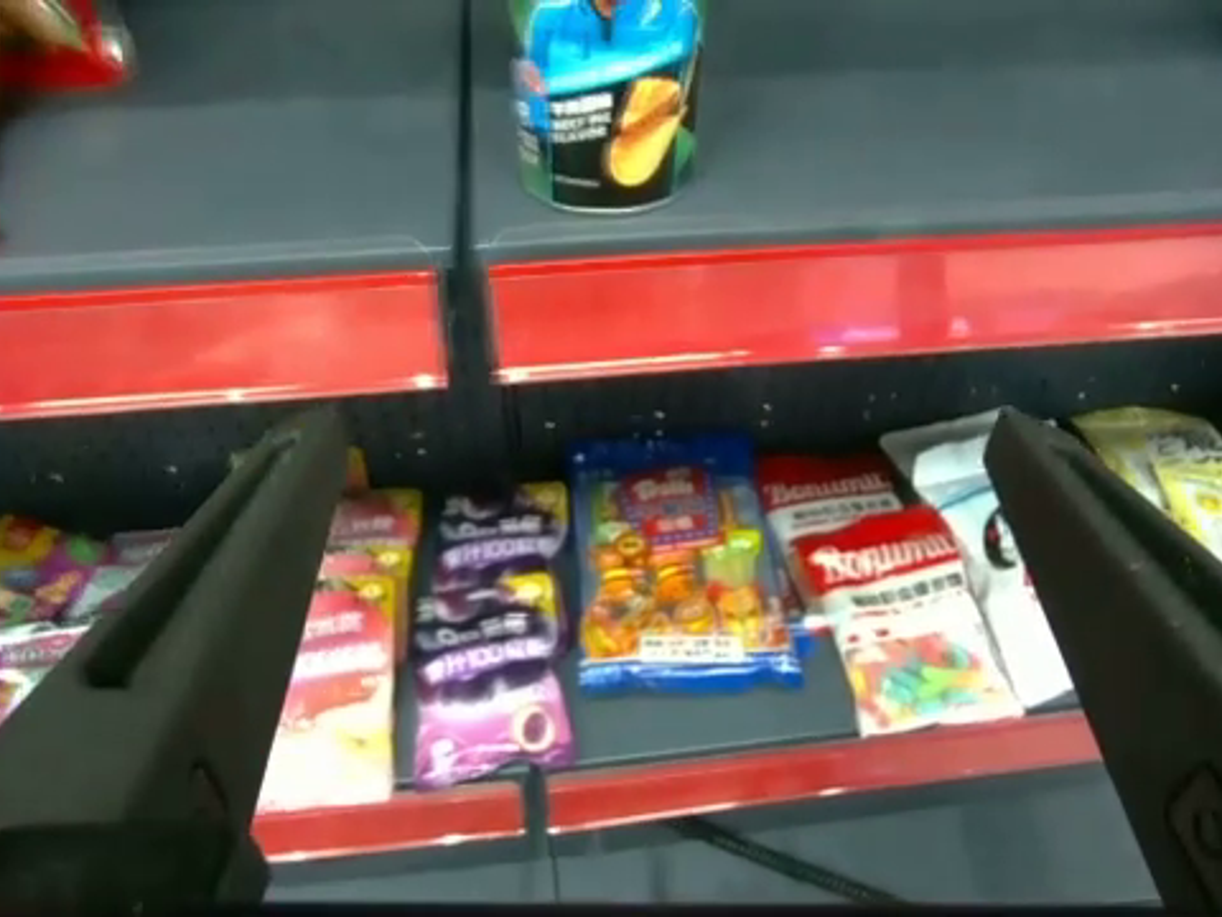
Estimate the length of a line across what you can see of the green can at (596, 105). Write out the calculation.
True size ≈ 5.8 cm
Opposite edges: (518, 105), (696, 105)
Size in the image = 696 - 518 = 178 px
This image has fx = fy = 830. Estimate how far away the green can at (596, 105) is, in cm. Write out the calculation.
Distance from the camera = focal length × true size / size in the image = 830 × 5.8 / 178 = 27.0 cm
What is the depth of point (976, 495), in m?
0.672
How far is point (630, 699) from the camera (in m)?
0.587
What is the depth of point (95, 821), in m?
0.063
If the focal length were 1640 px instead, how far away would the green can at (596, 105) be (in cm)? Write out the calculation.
Distance from the camera = focal length × true size / size in the image = 1640 × 5.8 / 178 = 53.4 cm
